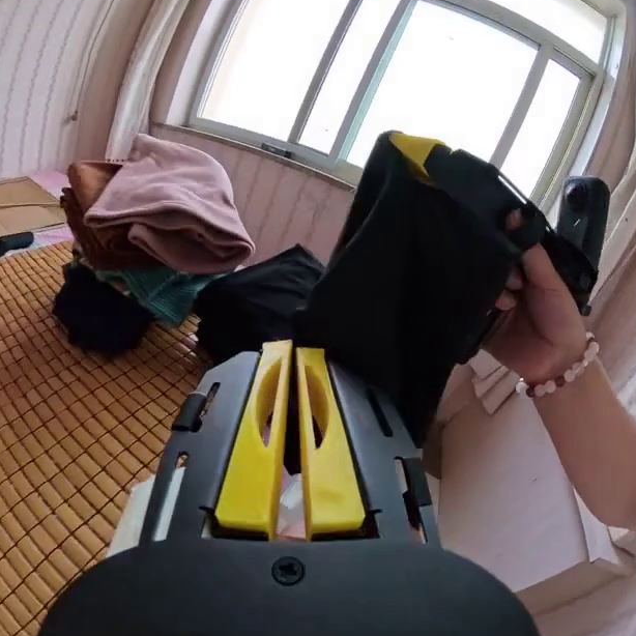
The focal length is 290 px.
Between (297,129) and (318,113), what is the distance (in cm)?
17.0

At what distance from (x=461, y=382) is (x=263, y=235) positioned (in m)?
1.50

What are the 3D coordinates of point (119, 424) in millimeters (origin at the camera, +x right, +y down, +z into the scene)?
(-349, 182, 417)

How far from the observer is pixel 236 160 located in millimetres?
1682

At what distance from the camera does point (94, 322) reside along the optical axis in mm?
499

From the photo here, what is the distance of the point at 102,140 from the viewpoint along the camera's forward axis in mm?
1634

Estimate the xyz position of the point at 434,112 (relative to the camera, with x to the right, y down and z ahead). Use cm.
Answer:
(68.6, -120.0, 139.6)

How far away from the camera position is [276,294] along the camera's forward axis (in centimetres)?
62.9

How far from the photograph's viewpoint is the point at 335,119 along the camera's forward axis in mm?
1577

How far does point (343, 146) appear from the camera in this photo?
158.3cm

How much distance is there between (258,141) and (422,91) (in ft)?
3.48

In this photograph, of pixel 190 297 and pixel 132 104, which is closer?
pixel 190 297

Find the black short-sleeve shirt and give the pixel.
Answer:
(411, 282)

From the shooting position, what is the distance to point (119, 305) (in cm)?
54.3

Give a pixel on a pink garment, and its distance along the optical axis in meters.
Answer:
(161, 207), 0.425 meters

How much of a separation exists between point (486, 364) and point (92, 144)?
3.05 meters

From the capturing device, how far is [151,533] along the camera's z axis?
0.05 m

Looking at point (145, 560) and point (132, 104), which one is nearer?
point (145, 560)
